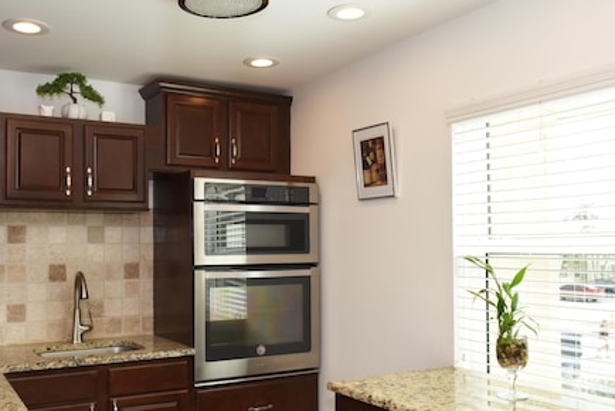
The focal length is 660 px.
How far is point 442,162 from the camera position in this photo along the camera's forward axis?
2.94m

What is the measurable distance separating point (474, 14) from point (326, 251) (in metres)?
1.54

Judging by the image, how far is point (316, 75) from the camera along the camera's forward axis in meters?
3.78

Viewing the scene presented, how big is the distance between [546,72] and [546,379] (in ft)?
3.75

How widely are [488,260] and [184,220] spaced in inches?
62.5

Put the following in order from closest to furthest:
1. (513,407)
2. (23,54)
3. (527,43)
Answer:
1. (513,407)
2. (527,43)
3. (23,54)

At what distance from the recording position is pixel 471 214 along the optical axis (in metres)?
2.80

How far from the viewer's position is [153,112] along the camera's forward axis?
3801 millimetres

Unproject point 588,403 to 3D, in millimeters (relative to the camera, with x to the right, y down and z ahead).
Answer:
(943, 663, 2219)

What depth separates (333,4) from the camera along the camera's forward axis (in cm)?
268

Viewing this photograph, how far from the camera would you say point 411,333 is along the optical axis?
3083 millimetres

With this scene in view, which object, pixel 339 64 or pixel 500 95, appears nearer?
pixel 500 95

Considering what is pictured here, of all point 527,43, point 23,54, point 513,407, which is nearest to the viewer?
point 513,407

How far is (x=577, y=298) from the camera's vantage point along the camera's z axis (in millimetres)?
2391

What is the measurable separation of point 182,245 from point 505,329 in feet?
6.13

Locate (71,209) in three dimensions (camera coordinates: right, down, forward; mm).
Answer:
(-1249, 19, 3477)

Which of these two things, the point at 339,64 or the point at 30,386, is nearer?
the point at 30,386

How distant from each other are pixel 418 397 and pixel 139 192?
6.61 ft

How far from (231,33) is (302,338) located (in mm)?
1689

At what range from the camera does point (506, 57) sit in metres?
2.66

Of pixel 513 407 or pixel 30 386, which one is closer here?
pixel 513 407

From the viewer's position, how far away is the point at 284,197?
3.68 m

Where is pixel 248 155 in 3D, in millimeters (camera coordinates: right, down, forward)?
(-348, -296, 3908)
